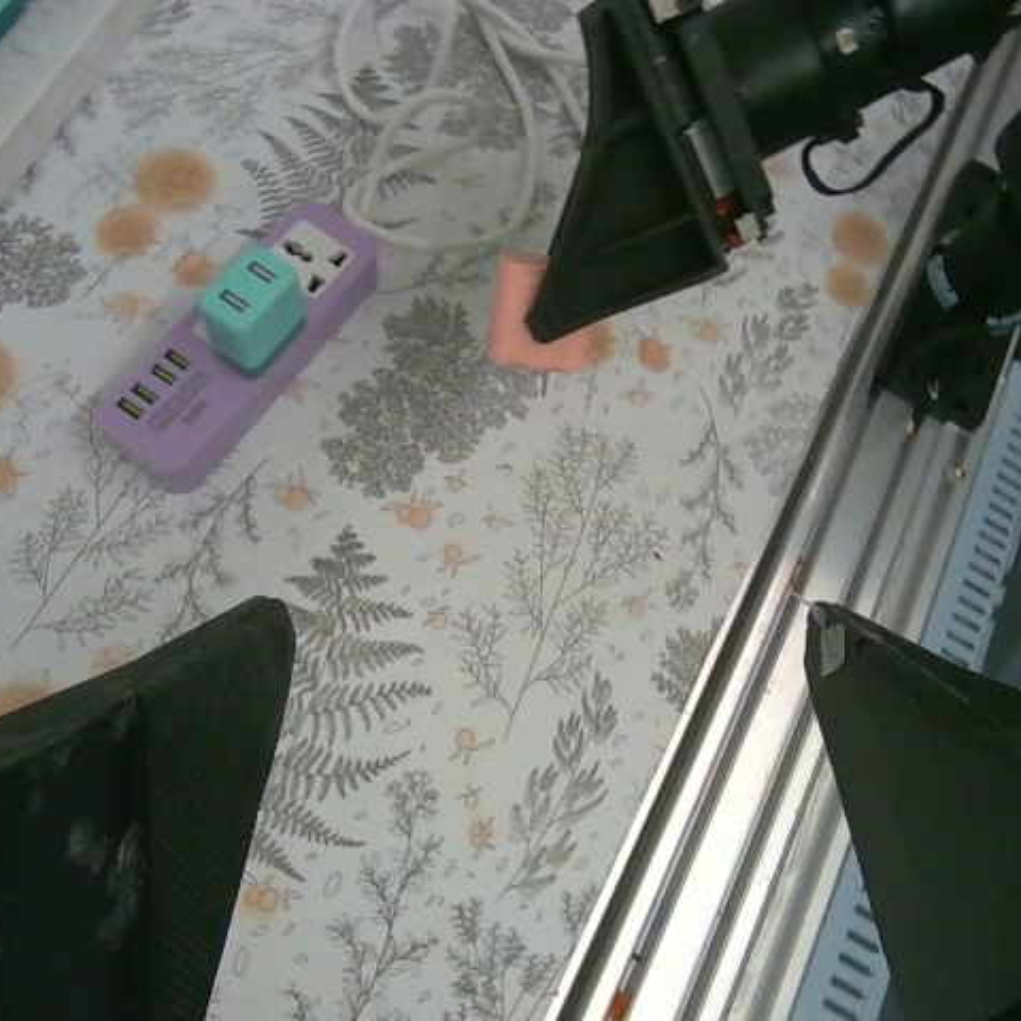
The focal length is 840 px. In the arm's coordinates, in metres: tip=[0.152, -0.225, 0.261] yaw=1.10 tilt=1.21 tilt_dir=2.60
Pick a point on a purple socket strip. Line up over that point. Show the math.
Purple socket strip: at (175, 413)
Where the gripper would land: (446, 732)
Error right in the picture ≈ -0.132 m
Error up in the picture ≈ 0.134 m
Picture right, in the arm's axes = (cos(yaw), sin(yaw)) = (cos(1.10), sin(1.10)) = (0.454, 0.891)
Picture up, in the arm's axes = (-sin(yaw), cos(yaw)) = (-0.891, 0.454)
Move = error right × picture right + error up × picture up = -0.132 × (0.454, 0.891) + 0.134 × (-0.891, 0.454) = (-0.179, -0.057) m
Target = tip + move = (0.152, -0.225) + (-0.179, -0.057) = (-0.027, -0.282) m
Length of the move = √((-0.179)² + (-0.057)²) = 0.188 m
Lined up before moving (within 0.02 m)? 0.188 ≥ 0.02, so no
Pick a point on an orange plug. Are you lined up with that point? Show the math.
Orange plug: at (520, 271)
Where the gripper would land: (446, 732)
Error right in the picture ≈ 0.013 m
Error up in the picture ≈ 0.169 m
Picture right, in the arm's axes = (cos(yaw), sin(yaw)) = (cos(1.10), sin(1.10)) = (0.454, 0.891)
Picture up, in the arm's axes = (-sin(yaw), cos(yaw)) = (-0.891, 0.454)
Move = error right × picture right + error up × picture up = 0.013 × (0.454, 0.891) + 0.169 × (-0.891, 0.454) = (-0.145, 0.088) m
Target = tip + move = (0.152, -0.225) + (-0.145, 0.088) = (0.007, -0.137) m
Length of the move = √((-0.145)² + 0.088²) = 0.170 m
Lined up (within 0.02 m)? 0.170 ≥ 0.02, so no
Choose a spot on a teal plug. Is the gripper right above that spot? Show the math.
Teal plug: at (256, 303)
Where the gripper would land: (446, 732)
Error right in the picture ≈ -0.094 m
Error up in the picture ≈ 0.167 m
Picture right, in the arm's axes = (cos(yaw), sin(yaw)) = (cos(1.10), sin(1.10)) = (0.454, 0.891)
Picture up, in the arm's axes = (-sin(yaw), cos(yaw)) = (-0.891, 0.454)
Move = error right × picture right + error up × picture up = -0.094 × (0.454, 0.891) + 0.167 × (-0.891, 0.454) = (-0.191, -0.008) m
Target = tip + move = (0.152, -0.225) + (-0.191, -0.008) = (-0.039, -0.233) m
Length of the move = √((-0.191)² + (-0.008)²) = 0.191 m
Lined up (within 0.02 m)? 0.191 ≥ 0.02, so no
